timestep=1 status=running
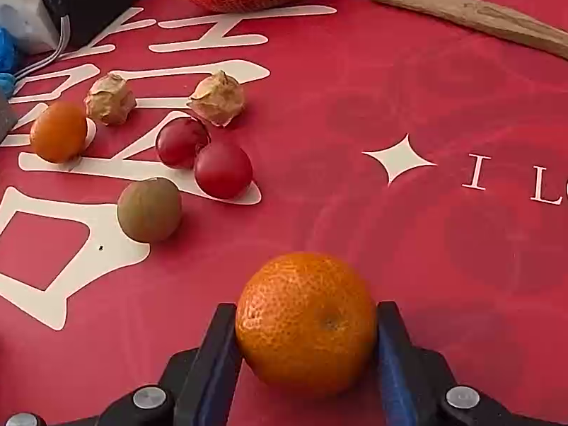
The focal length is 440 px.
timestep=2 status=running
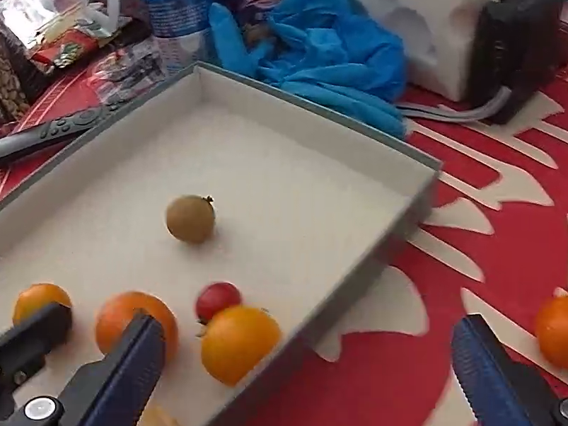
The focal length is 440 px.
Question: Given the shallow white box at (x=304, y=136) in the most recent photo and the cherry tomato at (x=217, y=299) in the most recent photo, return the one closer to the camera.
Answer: The cherry tomato is closer.

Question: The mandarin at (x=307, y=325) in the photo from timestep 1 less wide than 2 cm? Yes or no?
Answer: no

